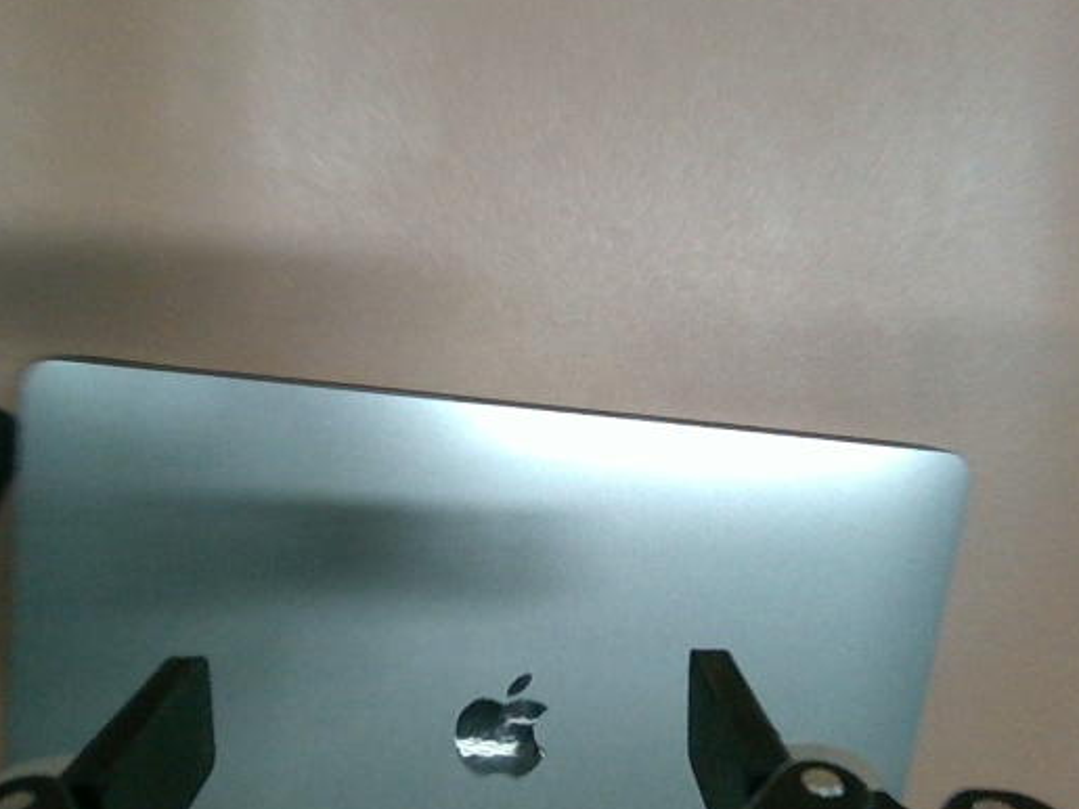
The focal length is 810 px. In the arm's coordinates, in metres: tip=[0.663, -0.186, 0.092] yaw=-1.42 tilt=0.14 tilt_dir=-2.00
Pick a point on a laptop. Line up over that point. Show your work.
Laptop: at (445, 600)
Spot straight below the gripper: (437, 514)
Error right in the picture ≈ 0.002 m
Error up in the picture ≈ -0.029 m
Picture right, in the arm's axes = (cos(yaw), sin(yaw)) = (cos(-1.42), sin(-1.42)) = (0.150, -0.989)
Picture up, in the arm's axes = (-sin(yaw), cos(yaw)) = (0.989, 0.150)
Move = error right × picture right + error up × picture up = 0.002 × (0.150, -0.989) + (-0.029) × (0.989, 0.150) = (-0.028, -0.006) m
New position = tip + move = (0.663, -0.186) + (-0.028, -0.006) = (0.635, -0.192) m
Distance to move = √((-0.028)² + (-0.006)²) = 0.029 m
Lined up before moving (within 0.02 m)? 0.029 ≥ 0.02, so no
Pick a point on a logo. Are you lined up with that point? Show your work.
Logo: at (495, 732)
Spot straight below the gripper: (437, 514)
Error right in the picture ≈ 0.017 m
Error up in the picture ≈ -0.076 m
Picture right, in the arm's axes = (cos(yaw), sin(yaw)) = (cos(-1.42), sin(-1.42)) = (0.150, -0.989)
Picture up, in the arm's axes = (-sin(yaw), cos(yaw)) = (0.989, 0.150)
Move = error right × picture right + error up × picture up = 0.017 × (0.150, -0.989) + (-0.076) × (0.989, 0.150) = (-0.073, -0.028) m
New position = tip + move = (0.663, -0.186) + (-0.073, -0.028) = (0.590, -0.214) m
Distance to move = √((-0.073)² + (-0.028)²) = 0.078 m
Lined up (within 0.02 m)? 0.078 ≥ 0.02, so no
